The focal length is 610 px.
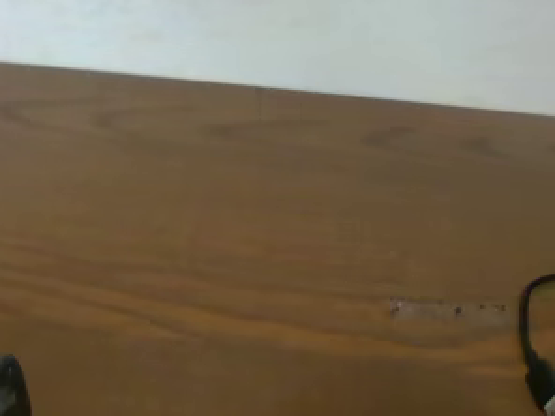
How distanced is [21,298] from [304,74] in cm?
35.1

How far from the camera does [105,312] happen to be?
1.140 feet

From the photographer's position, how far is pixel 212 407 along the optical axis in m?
0.295

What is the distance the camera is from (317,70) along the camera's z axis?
1.958 feet

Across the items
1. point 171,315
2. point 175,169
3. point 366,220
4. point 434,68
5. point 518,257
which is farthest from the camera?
point 434,68

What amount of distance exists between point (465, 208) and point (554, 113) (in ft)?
0.707

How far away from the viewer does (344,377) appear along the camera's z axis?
1.018 feet

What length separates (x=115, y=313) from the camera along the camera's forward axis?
1.135ft

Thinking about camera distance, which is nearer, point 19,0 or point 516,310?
point 516,310

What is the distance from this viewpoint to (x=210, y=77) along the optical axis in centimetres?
61.8

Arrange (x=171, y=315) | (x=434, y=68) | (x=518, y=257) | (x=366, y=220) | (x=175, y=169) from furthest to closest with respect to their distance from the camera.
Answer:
1. (x=434, y=68)
2. (x=175, y=169)
3. (x=366, y=220)
4. (x=518, y=257)
5. (x=171, y=315)

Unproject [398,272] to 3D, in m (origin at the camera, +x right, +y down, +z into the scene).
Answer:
(0.077, 0.041, 0.379)

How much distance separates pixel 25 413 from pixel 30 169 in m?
0.408

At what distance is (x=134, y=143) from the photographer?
51.2cm

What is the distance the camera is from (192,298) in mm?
357

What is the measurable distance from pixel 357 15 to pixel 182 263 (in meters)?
0.309

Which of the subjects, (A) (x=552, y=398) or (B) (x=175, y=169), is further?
(B) (x=175, y=169)

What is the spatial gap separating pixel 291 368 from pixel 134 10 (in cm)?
41.5

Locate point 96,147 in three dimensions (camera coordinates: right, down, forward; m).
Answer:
(-0.145, -0.050, 0.504)

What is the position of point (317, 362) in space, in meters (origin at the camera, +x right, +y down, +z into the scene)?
(0.022, 0.081, 0.318)

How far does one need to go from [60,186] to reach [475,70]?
1.265 feet

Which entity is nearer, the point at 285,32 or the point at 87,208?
the point at 87,208

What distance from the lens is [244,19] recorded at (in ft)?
1.903
